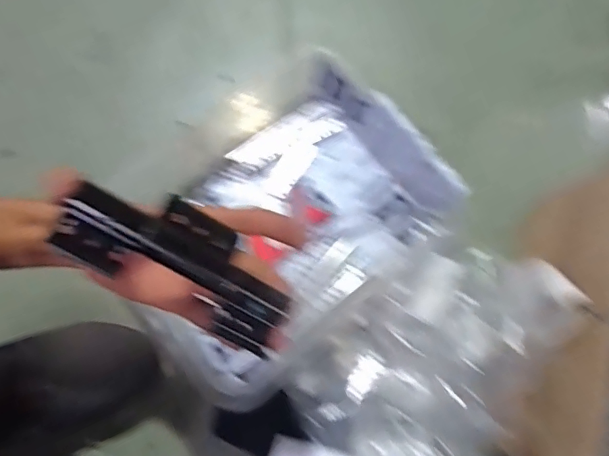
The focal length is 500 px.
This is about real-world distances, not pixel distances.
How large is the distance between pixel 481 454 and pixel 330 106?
0.414 meters

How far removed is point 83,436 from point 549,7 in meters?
0.788

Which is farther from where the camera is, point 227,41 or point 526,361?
point 227,41

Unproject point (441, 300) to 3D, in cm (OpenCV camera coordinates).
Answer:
(14.1, 7.5, 51.8)

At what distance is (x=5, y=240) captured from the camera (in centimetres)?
34.1

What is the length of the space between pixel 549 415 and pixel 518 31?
51.4 cm

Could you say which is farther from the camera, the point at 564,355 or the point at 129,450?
the point at 129,450

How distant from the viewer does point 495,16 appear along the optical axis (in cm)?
68.9

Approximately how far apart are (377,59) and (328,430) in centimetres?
48.3

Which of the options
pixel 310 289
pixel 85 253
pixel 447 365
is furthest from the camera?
pixel 310 289

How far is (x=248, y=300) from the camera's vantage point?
0.978 feet

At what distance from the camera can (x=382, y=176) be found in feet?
2.010

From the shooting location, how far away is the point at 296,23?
665 millimetres

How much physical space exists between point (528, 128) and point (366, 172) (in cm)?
25.9

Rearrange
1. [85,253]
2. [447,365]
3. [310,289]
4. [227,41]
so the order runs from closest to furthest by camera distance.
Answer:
[85,253] → [447,365] → [310,289] → [227,41]

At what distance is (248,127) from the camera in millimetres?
622

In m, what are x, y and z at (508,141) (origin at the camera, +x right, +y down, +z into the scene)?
(0.284, -0.120, 0.703)

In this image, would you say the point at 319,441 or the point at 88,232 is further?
the point at 319,441

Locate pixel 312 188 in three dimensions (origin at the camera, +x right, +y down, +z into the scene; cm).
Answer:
(1.0, -4.8, 61.0)

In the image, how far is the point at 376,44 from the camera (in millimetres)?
690

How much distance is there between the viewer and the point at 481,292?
1.677 ft

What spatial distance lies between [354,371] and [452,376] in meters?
0.096

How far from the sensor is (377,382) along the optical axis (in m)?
0.506
